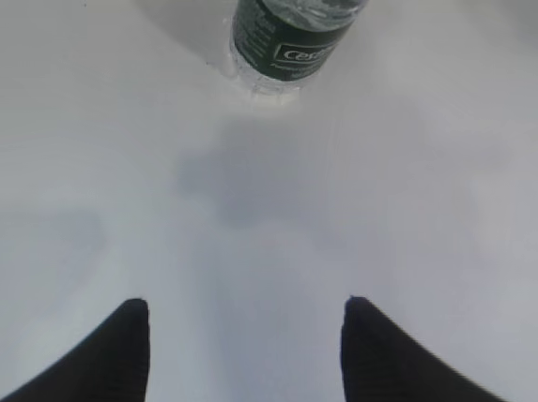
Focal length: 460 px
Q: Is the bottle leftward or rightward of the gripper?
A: right
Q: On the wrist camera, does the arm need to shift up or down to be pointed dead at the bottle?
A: up
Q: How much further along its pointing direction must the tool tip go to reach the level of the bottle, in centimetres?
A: 10.7 centimetres
